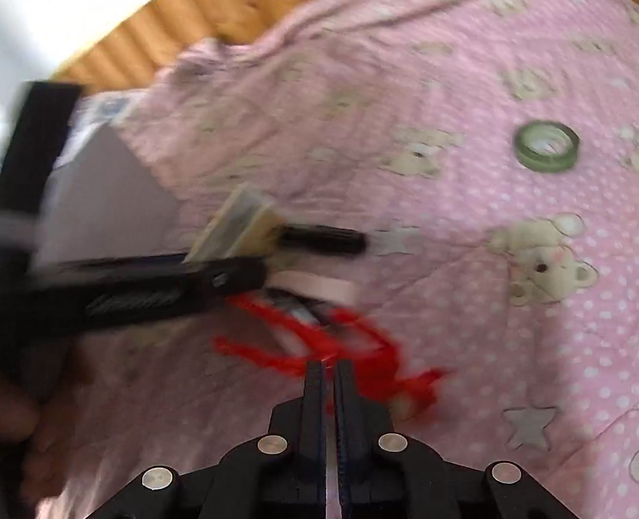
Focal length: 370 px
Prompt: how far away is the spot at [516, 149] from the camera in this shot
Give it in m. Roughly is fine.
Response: 0.21

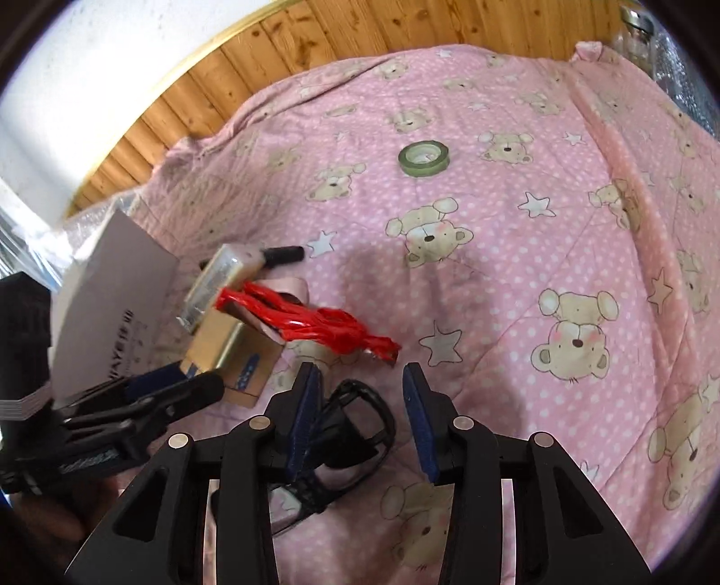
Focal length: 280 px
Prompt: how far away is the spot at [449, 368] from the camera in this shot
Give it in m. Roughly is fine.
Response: 0.14

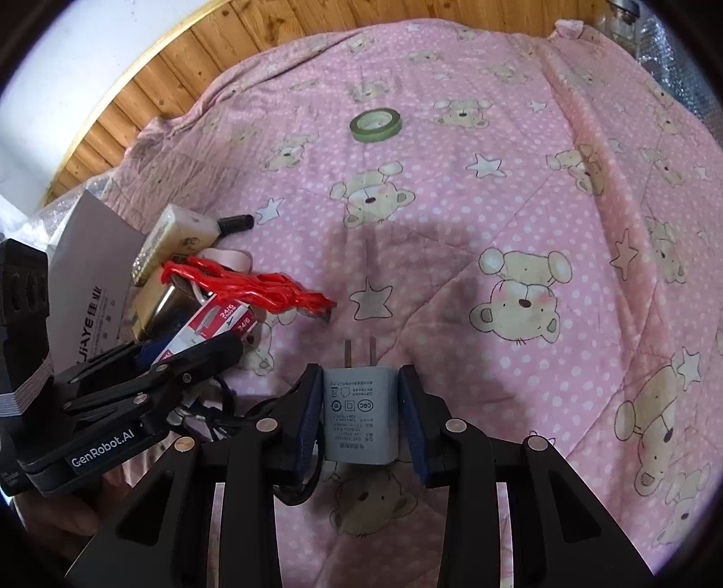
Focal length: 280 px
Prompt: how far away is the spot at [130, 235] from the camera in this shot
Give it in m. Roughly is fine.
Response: 0.27

